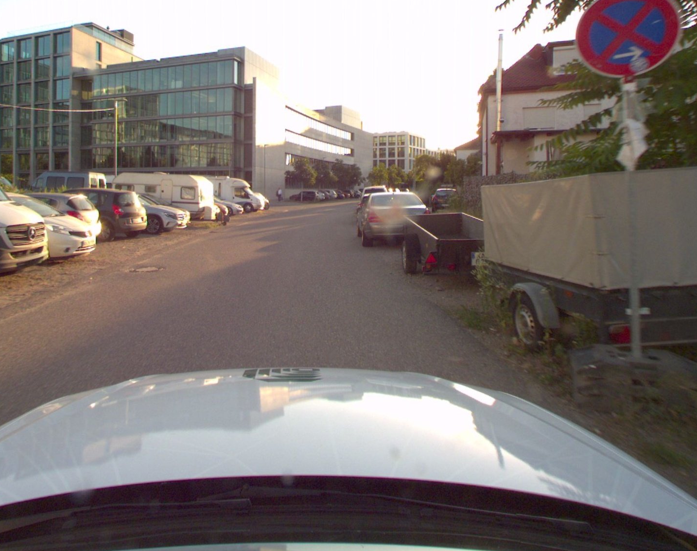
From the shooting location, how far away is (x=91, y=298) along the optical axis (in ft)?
22.0

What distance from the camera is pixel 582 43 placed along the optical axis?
3.42 metres

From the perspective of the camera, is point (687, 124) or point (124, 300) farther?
point (124, 300)

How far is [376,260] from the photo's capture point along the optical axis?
1070cm

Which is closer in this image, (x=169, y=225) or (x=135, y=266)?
(x=135, y=266)

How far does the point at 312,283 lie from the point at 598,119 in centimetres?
466

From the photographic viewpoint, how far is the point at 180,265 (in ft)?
32.5

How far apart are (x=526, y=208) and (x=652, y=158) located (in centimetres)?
184

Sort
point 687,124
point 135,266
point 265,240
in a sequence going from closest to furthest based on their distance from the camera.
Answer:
point 687,124 → point 135,266 → point 265,240

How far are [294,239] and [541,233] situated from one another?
11.2 m

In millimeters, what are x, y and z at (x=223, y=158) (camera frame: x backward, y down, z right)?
(-56098, -14241, -15881)

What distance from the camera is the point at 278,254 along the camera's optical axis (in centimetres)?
1189

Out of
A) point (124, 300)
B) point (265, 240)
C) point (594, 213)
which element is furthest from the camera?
point (265, 240)

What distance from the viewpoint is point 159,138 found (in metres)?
58.0

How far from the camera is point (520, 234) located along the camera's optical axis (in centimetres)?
512

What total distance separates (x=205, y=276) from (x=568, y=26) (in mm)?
6905

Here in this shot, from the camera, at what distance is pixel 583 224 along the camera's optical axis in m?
4.04

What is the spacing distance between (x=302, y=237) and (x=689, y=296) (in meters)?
12.8

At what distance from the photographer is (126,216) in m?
13.8

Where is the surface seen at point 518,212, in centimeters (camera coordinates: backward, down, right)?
(-510, -66, 168)

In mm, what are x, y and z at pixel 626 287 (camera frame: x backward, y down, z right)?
(-4016, 50, 2039)

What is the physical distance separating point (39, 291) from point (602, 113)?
8098mm

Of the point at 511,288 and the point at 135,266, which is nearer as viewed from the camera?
the point at 511,288
